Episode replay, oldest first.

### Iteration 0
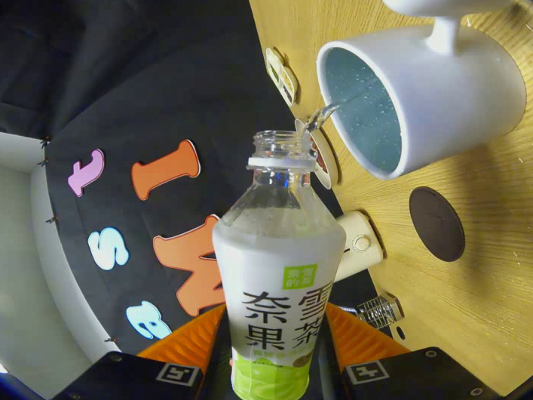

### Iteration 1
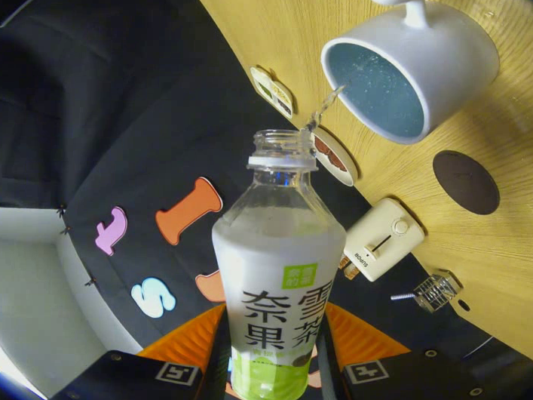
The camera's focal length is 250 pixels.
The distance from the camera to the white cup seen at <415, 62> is 3 inches.
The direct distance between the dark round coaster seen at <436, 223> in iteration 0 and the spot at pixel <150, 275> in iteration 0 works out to 37 inches.
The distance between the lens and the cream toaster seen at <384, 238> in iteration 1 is 17 inches.
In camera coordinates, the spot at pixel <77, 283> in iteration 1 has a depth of 49 inches.
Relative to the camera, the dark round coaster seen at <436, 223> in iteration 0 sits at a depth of 10 inches.
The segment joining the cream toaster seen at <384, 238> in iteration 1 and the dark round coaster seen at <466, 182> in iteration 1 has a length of 9 inches.
